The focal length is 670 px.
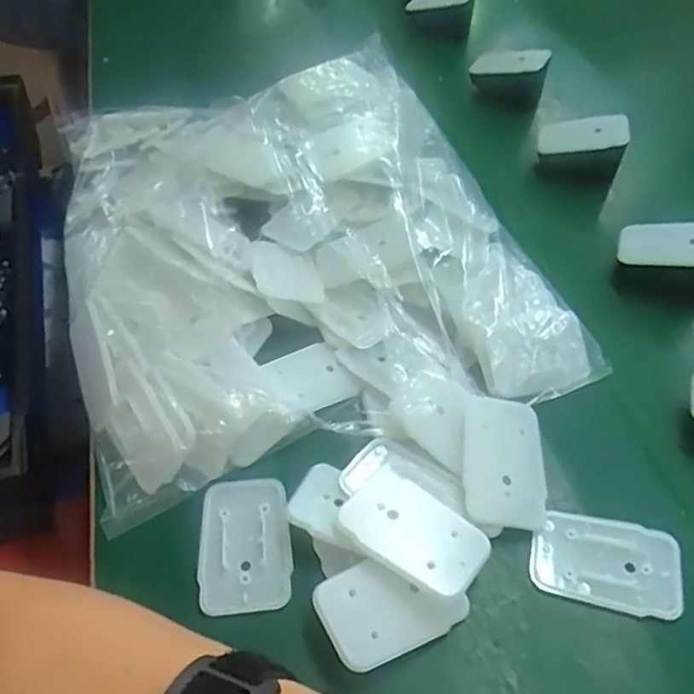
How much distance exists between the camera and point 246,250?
1.374 feet

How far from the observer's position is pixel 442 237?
416 millimetres

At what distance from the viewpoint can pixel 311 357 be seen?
396 millimetres

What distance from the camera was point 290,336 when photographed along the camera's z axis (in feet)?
1.341

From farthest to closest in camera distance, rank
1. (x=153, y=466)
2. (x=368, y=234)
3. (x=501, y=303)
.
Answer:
1. (x=368, y=234)
2. (x=501, y=303)
3. (x=153, y=466)

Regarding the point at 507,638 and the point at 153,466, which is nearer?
the point at 507,638

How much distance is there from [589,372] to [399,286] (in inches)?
4.83

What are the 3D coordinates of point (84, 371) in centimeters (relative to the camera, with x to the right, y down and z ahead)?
(-14.9, 1.4, 38.0)

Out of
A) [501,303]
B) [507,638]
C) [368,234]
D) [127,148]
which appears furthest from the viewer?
[127,148]

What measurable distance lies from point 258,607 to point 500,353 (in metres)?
0.185

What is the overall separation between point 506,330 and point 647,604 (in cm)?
15.5

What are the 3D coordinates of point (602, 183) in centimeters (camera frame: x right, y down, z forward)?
(19.8, -12.6, 51.6)

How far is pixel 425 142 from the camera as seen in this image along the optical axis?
470mm

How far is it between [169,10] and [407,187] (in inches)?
24.07

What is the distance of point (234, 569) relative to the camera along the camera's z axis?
0.325 meters

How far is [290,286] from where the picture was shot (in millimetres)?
410

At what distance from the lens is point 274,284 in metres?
0.410

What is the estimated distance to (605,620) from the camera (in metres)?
0.310

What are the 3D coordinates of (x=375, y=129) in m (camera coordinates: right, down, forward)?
(0.020, -0.151, 0.462)

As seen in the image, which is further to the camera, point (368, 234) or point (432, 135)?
point (432, 135)

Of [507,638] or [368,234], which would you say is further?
[368,234]

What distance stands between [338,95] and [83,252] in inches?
8.39

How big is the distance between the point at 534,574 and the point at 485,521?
0.034 m
